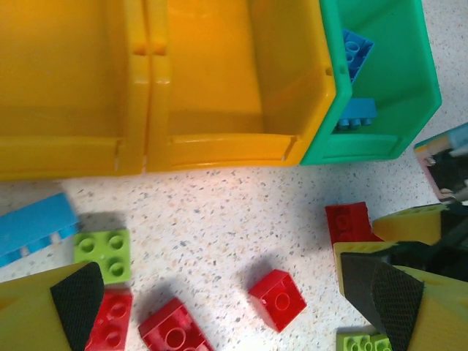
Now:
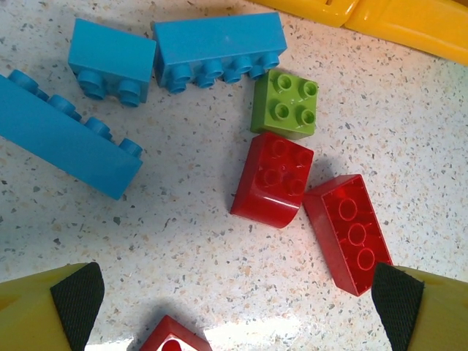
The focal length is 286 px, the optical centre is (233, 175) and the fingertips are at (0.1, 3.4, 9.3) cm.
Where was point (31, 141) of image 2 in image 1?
out of view
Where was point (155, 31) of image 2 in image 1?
out of view
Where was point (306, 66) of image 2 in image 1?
[130, 201]
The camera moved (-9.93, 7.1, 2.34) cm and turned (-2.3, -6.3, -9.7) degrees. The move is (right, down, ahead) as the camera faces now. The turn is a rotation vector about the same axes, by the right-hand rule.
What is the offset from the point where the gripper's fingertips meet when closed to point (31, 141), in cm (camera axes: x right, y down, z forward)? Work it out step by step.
Match in image 1: out of view, so can't triangulate
Estimated depth ≈ 10.5 cm
Right of the camera ≈ -7.6 cm
Down from the camera ≈ -1.3 cm
From the fingertips = (right, down, depth) - fingertips = (-7.6, -1.3, 10.5) - (0.1, 3.4, 9.3) = (-7.7, -4.7, 1.2) cm
Between the fingers? no
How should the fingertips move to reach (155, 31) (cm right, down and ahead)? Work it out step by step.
Match in image 1: out of view, so can't triangulate
Estimated depth ≈ 12.4 cm
Right of the camera = (x - centre x) × depth / focal length = (155 - 233) × 12.4 / 286 = -3.4 cm
Down from the camera = (y - centre y) × depth / focal length = (31 - 175) × 12.4 / 286 = -6.2 cm
From the fingertips = (right, down, depth) - fingertips = (-3.4, -6.2, 12.4) - (0.1, 3.4, 9.3) = (-3.5, -9.6, 3.1) cm
Between the fingers? no
